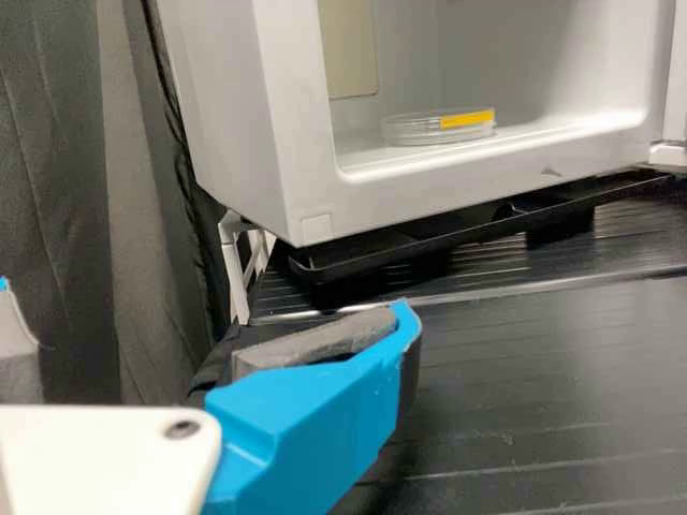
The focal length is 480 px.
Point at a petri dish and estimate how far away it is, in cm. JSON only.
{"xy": [458, 123], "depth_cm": 36.4}
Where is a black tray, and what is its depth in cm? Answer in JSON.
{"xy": [561, 208], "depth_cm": 34.3}
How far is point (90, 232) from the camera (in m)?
0.64
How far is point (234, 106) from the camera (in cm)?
30.6
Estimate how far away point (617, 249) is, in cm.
31.5
